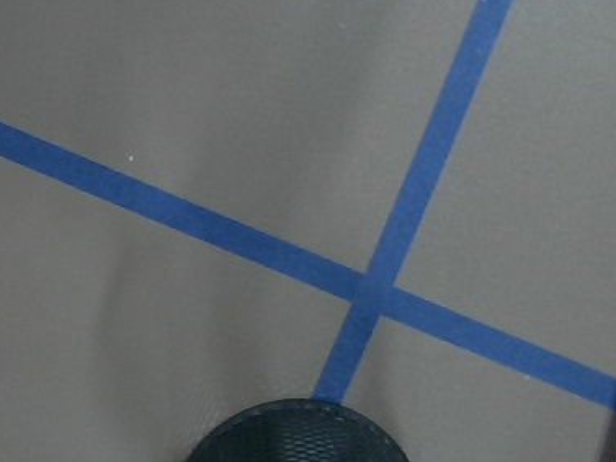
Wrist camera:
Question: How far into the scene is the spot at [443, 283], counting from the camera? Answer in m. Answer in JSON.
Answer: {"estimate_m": 0.248}

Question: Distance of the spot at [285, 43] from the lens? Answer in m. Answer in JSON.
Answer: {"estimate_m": 0.234}

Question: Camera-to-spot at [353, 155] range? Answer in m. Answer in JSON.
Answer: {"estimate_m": 0.240}

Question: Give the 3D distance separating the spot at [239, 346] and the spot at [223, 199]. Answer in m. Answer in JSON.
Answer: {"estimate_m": 0.048}

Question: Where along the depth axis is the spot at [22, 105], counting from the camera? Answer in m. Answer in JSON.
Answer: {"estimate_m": 0.228}

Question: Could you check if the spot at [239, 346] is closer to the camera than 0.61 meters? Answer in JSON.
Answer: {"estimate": true}

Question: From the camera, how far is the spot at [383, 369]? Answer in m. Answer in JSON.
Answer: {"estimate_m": 0.249}

